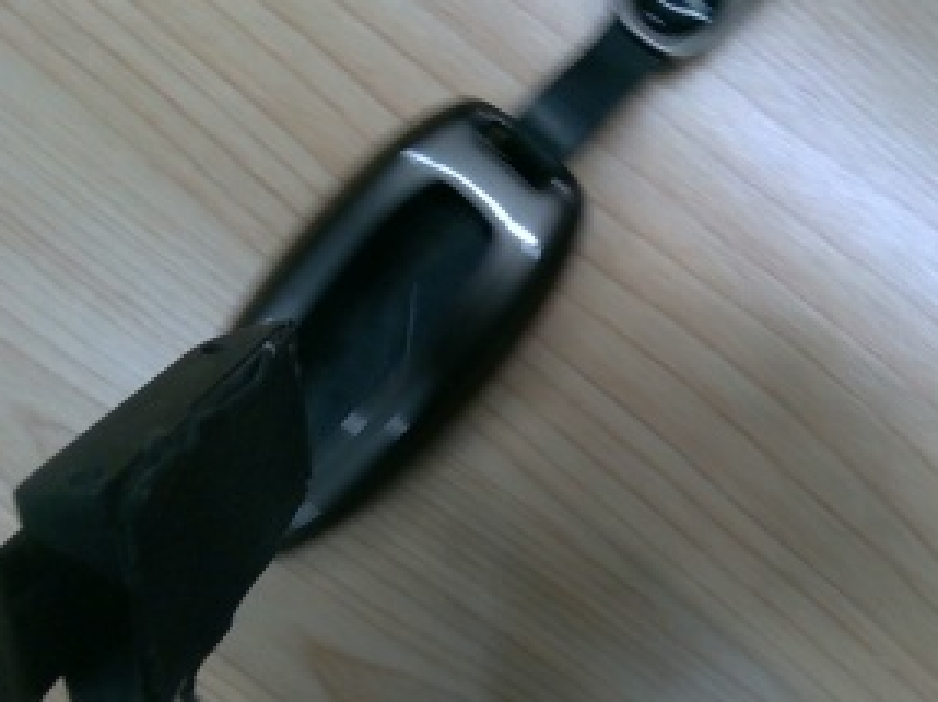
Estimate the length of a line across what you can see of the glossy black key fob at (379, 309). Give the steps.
Actual span: about 3.9 cm
Opposite edges: (304, 238), (469, 393)
Apparent span = sqrt((469 - 304)^2 + (393 - 238)^2) = 226 px
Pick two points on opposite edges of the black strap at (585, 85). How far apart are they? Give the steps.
Actual span: about 1.1 cm
Opposite edges: (567, 66), (610, 111)
Apparent span = sqrt((610 - 567)^2 + (111 - 66)^2) = 62 px
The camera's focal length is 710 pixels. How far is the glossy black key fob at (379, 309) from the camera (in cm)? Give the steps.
Depth = focal length * actual span / apparent span = 710 * 3.9 / 226 = 12.3 cm
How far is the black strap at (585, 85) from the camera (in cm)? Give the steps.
Depth = focal length * actual span / apparent span = 710 * 1.1 / 62 = 12.6 cm
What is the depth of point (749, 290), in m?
0.126
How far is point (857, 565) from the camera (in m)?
0.128
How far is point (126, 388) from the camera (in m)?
0.137
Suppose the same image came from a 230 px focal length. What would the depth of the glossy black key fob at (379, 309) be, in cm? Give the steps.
Depth = focal length * actual span / apparent span = 230 * 3.9 / 226 = 4.0 cm
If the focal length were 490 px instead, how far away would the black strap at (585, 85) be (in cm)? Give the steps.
Depth = focal length * actual span / apparent span = 490 * 1.1 / 62 = 8.7 cm
